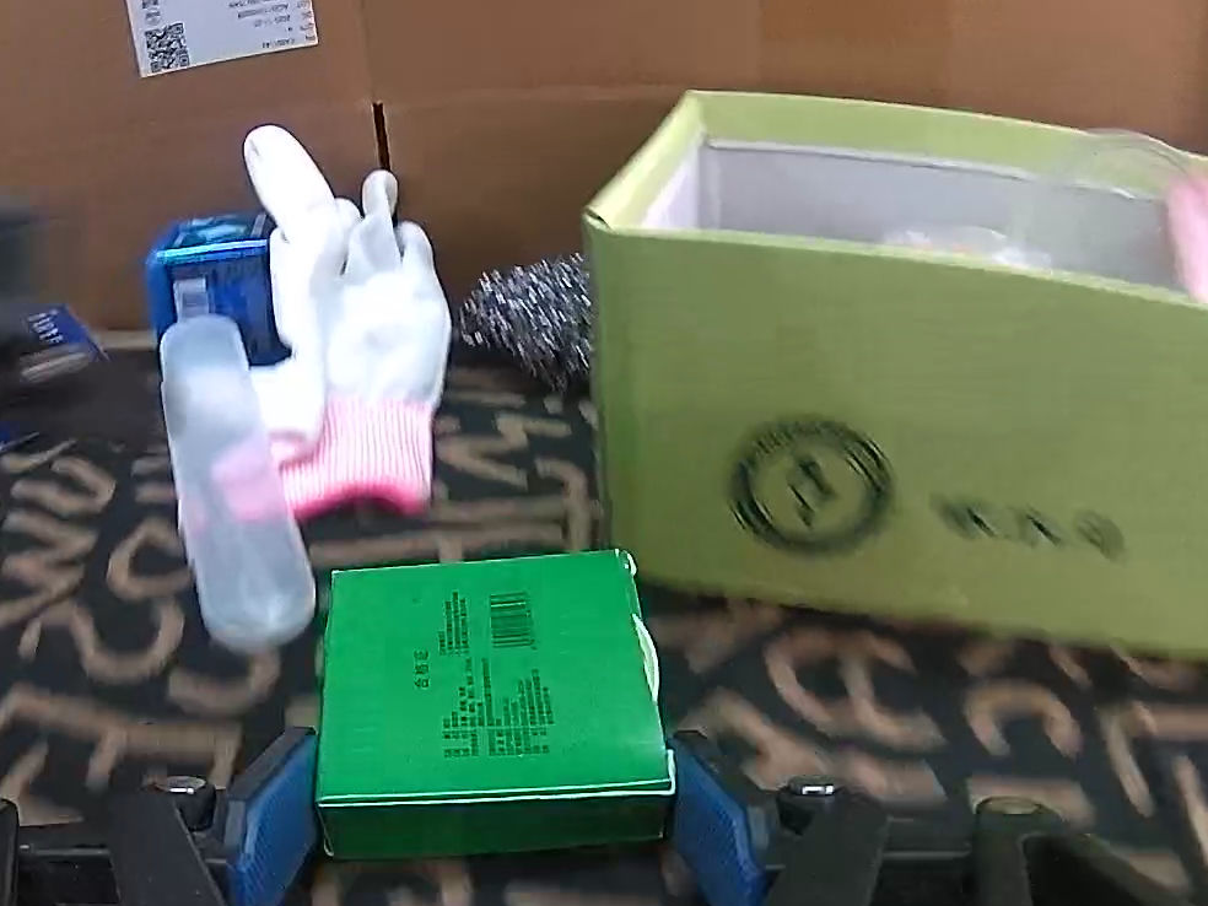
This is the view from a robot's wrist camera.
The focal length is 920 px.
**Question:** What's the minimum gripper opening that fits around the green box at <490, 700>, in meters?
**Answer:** approximately 0.049 m

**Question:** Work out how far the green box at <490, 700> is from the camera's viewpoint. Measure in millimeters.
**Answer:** approximately 132 mm

